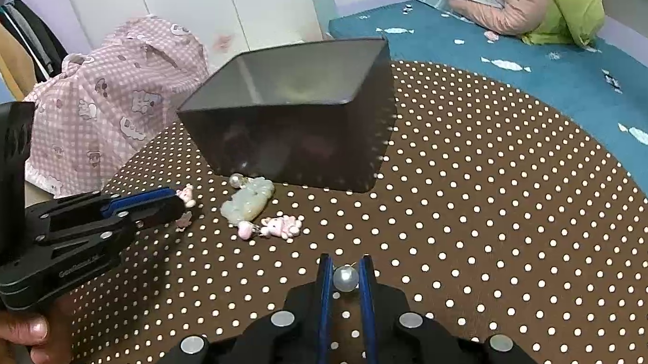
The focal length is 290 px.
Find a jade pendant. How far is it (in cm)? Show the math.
Location: (248, 198)
Endpoints: (228, 221), (269, 180)
Apparent size = sqrt((269 - 228)**2 + (221 - 180)**2) = 58 px
Physical size ~ 4.1 cm
Distance from the camera = focal length * physical size / apparent size = 290 * 4.1 / 58 = 20.5 cm
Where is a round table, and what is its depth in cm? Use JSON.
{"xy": [511, 238], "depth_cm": 14.5}
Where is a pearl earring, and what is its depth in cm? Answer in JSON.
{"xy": [345, 278], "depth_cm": 12.6}
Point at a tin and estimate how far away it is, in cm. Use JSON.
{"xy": [297, 129], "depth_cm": 16.4}
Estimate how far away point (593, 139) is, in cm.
17.4
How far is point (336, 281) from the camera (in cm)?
12.6
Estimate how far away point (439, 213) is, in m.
0.168
